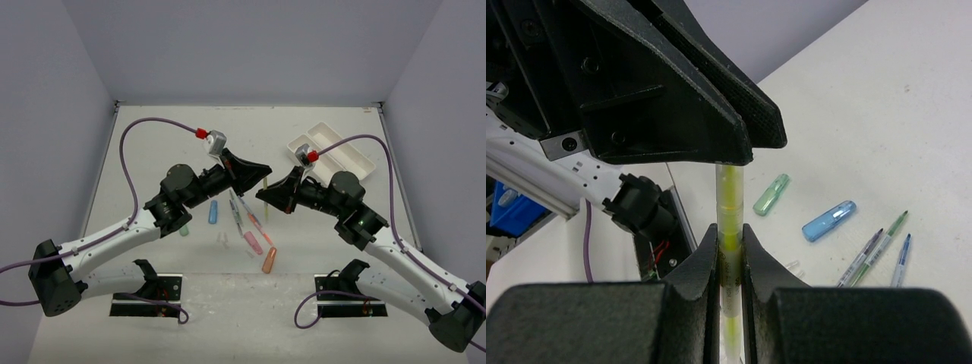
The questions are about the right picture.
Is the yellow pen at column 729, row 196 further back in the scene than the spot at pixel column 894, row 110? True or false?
False.
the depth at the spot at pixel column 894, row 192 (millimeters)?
The depth is 419 millimeters.
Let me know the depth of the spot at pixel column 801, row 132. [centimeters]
57.2 centimeters from the camera.
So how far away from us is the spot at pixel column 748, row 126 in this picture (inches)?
It's about 3.8 inches away.
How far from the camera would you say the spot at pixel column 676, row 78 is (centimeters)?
9.4 centimeters.
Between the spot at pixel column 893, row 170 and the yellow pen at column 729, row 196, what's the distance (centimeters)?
41.1 centimeters or so.
